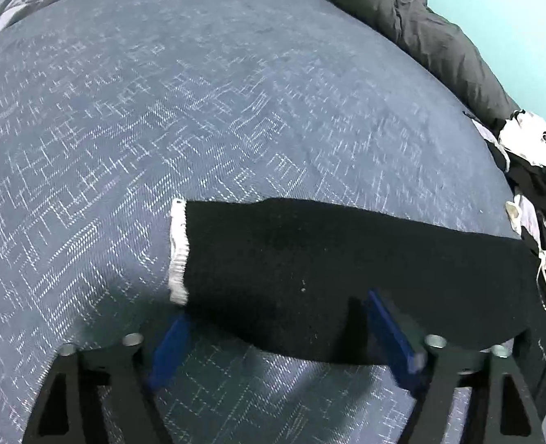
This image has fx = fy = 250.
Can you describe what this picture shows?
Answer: A black piece of fabric with a white strip at one end lies on a dark grey-blue patterned fabric surface, with blurry gripper parts at the bottom and more cloth at the upper right.
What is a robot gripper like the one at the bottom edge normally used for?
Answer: Grasping and holding objects
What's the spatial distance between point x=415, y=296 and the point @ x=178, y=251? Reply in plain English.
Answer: About 14.5 cm, straight-line.
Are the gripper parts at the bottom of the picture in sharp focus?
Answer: No, the gripper parts along the bottom edge look blurry.
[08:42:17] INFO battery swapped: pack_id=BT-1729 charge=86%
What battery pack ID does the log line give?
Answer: BT-1729
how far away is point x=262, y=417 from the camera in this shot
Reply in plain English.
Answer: Looks like 9.2 cm.
